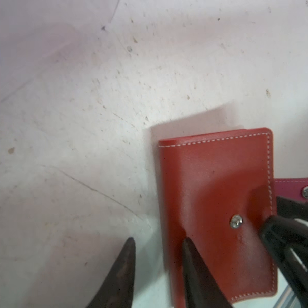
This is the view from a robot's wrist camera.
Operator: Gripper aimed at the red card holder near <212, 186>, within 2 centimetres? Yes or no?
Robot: No.
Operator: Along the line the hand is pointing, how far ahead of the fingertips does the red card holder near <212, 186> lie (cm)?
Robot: 1.9 centimetres from the fingertips.
